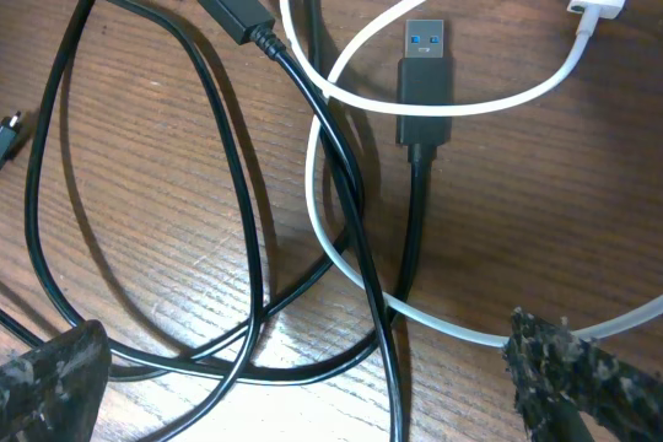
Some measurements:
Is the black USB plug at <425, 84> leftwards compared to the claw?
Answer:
Nope
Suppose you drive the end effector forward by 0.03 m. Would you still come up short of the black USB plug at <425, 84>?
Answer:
Yep
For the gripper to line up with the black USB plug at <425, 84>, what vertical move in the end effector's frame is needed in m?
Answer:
Up by 0.06 m
